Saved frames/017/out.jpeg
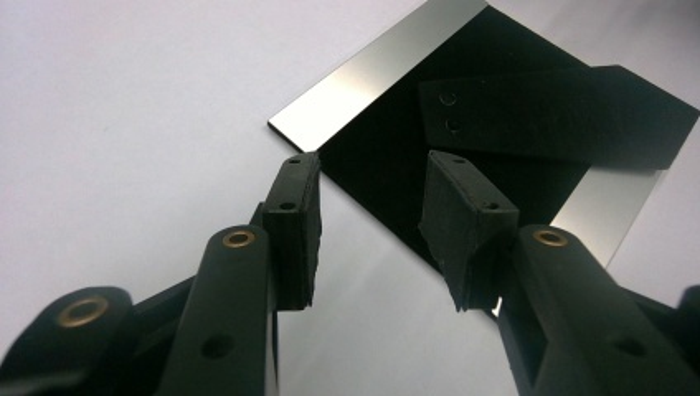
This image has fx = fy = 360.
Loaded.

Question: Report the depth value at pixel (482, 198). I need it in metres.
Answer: Around 0.083 m

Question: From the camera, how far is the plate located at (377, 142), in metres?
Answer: Around 0.174 m

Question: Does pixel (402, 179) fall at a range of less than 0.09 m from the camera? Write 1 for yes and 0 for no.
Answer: 0

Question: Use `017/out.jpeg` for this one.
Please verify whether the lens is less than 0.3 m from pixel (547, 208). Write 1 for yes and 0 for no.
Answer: 1

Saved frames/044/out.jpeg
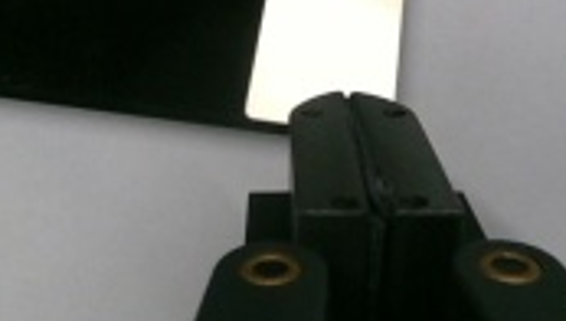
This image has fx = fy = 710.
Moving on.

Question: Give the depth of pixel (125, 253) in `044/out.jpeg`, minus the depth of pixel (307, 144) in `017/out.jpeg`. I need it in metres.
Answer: -0.039 m

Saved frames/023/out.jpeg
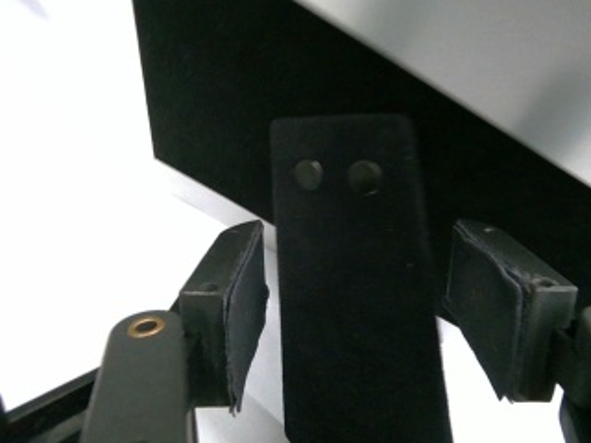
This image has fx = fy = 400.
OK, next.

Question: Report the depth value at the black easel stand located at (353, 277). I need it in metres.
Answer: Around 0.084 m

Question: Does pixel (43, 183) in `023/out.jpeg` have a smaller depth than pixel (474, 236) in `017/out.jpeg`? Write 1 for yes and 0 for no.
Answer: 0

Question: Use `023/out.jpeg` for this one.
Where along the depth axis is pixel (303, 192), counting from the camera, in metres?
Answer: Around 0.089 m

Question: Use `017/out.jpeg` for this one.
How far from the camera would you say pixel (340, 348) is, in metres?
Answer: Around 0.136 m

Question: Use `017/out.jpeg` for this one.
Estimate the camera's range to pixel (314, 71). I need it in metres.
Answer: Around 0.194 m

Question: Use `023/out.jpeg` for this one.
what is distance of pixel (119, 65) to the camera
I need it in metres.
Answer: Around 0.214 m

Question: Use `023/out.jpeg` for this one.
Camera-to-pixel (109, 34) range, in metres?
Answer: Around 0.223 m

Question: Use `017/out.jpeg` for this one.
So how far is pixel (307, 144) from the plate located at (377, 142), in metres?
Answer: Around 0.033 m

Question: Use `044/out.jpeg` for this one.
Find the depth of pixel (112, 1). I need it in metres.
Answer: Around 0.150 m

